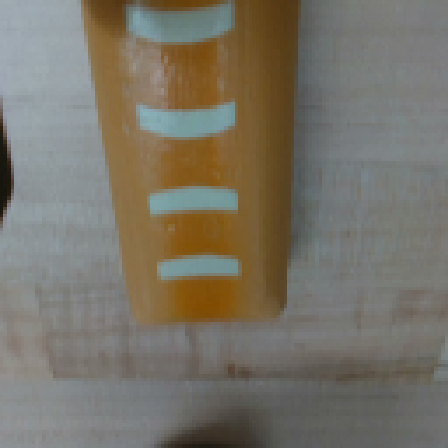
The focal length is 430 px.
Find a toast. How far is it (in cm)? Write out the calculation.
Pixel: (201, 159)
Endpoints: (110, 161), (292, 161)
Span in pixels = 292 − 110 = 182 px
Physical span ≈ 4.1 cm
Distance from the camera = focal length × physical span / span in pixels = 430 × 4.1 / 182 = 9.7 cm
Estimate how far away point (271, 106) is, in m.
0.091
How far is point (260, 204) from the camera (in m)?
0.099
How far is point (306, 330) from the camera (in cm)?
14.5
